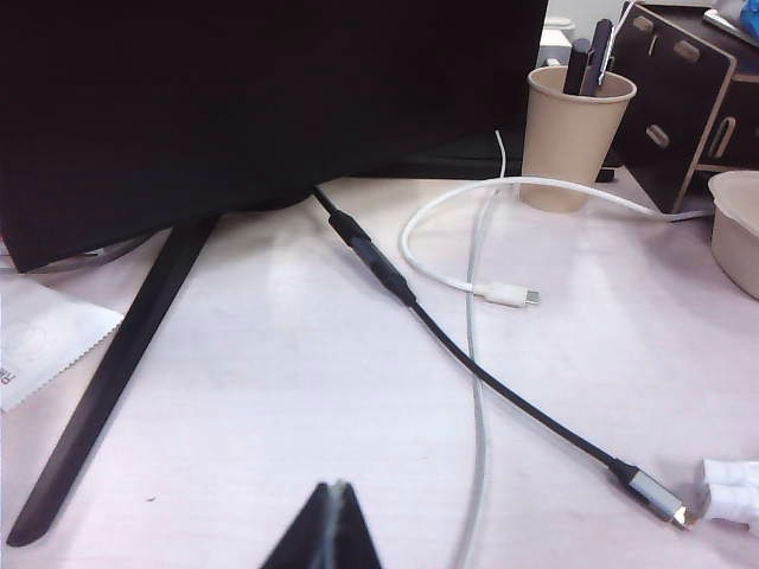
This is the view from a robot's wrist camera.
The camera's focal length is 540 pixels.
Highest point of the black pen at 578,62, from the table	12.6 centimeters
